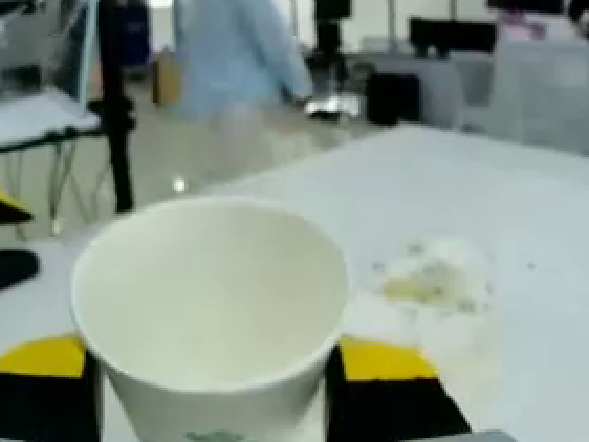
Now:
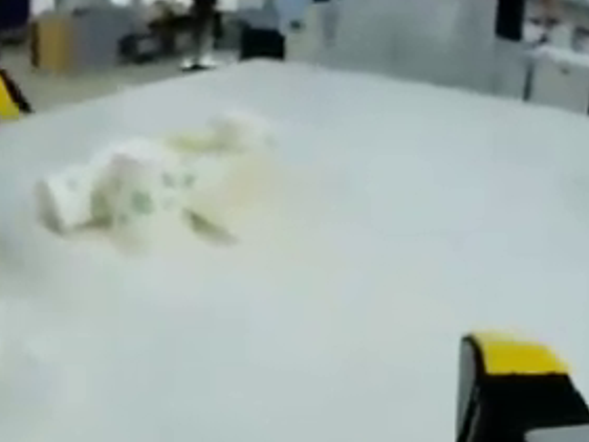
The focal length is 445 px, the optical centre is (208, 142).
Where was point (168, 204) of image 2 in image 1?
hidden
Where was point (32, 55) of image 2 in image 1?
[153, 93]
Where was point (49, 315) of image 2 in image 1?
out of view
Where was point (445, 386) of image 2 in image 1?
out of view
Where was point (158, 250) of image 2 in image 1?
hidden
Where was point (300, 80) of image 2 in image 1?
[459, 155]
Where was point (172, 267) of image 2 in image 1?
out of view
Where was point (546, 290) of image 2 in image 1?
out of view
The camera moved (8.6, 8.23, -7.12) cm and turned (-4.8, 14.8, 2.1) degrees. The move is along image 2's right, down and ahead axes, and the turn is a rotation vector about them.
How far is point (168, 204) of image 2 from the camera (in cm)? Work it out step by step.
Same point in image 1: hidden, so can't triangulate
Depth by eye ≈ 34.9 cm
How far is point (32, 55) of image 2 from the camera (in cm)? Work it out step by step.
Same point in image 1: (153, 93)
Lens distortion: too large to triangulate
Depth by eye ≈ 525.6 cm
